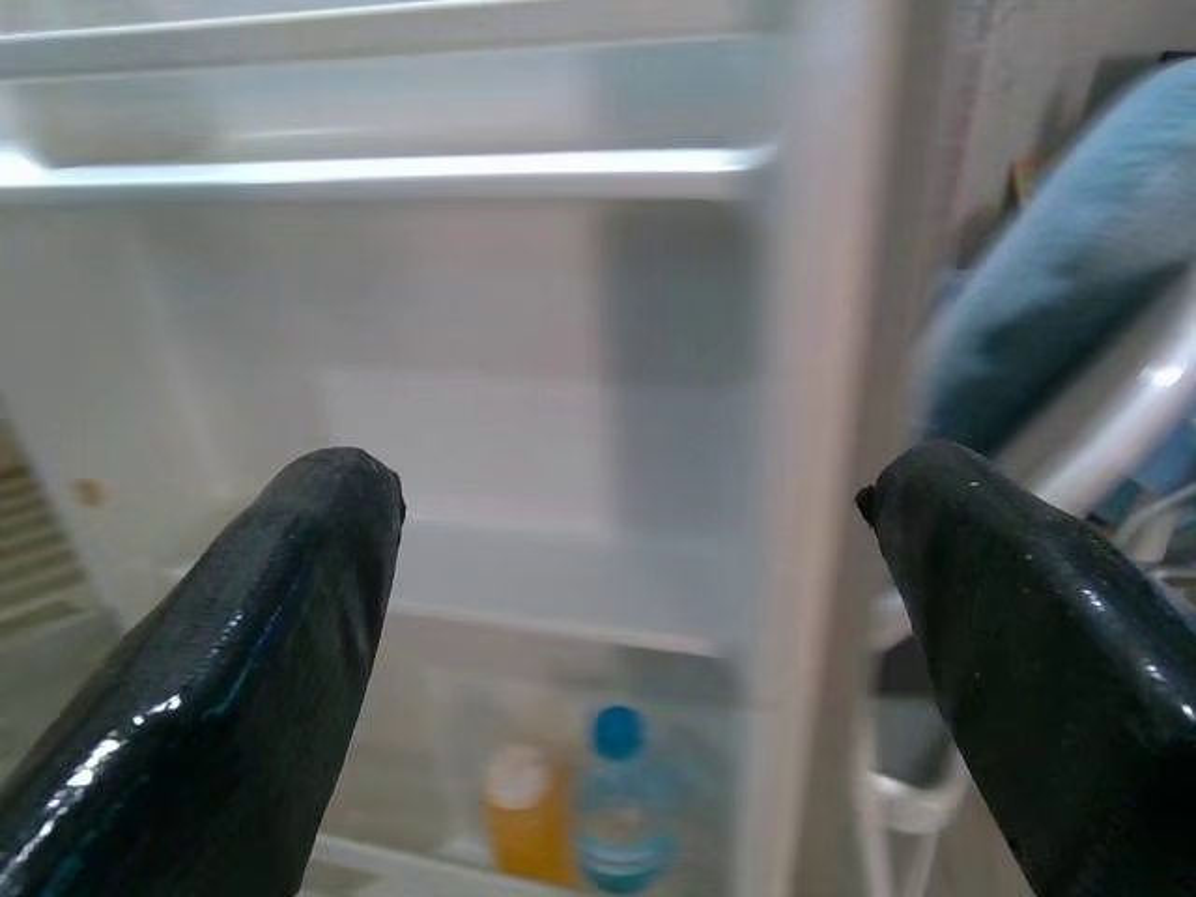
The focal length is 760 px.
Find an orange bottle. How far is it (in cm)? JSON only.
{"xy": [524, 813], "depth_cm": 45.4}
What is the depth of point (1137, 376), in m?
0.371
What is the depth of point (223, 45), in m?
0.246
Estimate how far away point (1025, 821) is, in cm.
7.1
